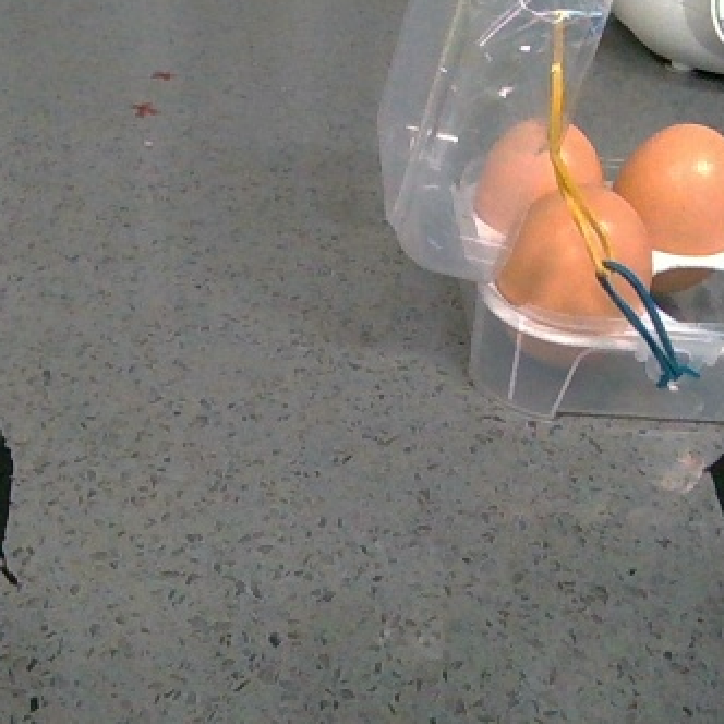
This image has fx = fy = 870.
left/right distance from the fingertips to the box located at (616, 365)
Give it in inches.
3.2 right
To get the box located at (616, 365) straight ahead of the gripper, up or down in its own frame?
down
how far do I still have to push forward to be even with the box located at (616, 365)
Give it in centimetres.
11.5
